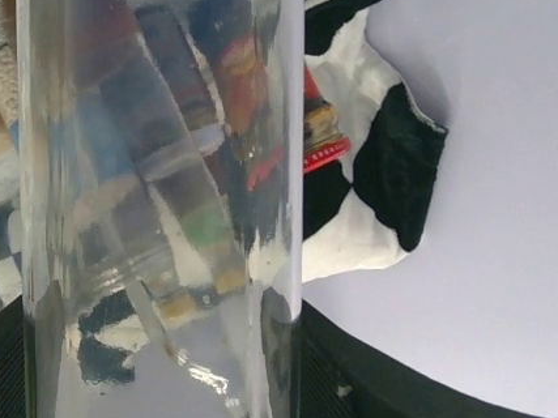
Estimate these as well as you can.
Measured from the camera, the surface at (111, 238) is 0.096 metres away.
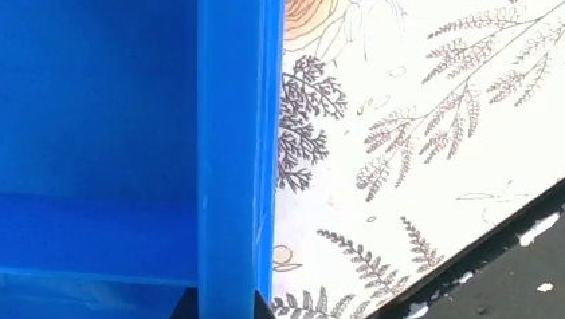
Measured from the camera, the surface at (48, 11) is 0.178 metres away.
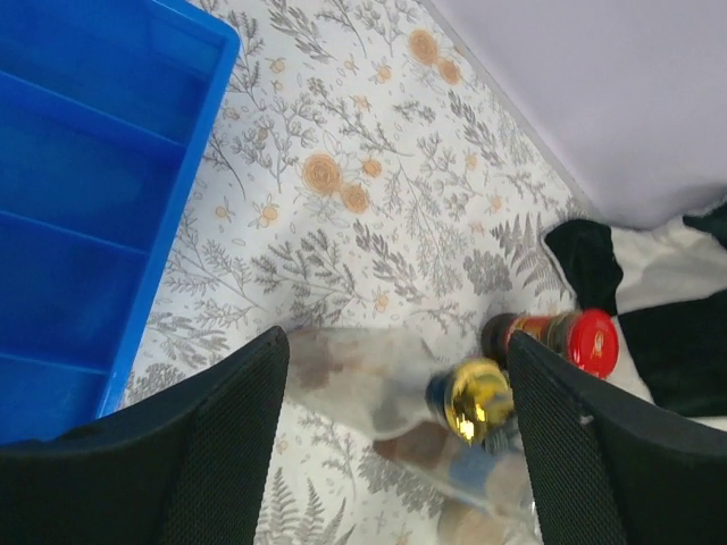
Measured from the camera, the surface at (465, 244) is 0.546 metres away.
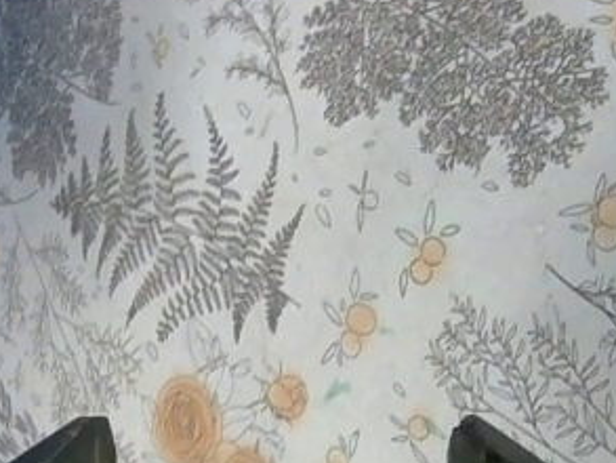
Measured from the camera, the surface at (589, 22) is 0.276 metres away.
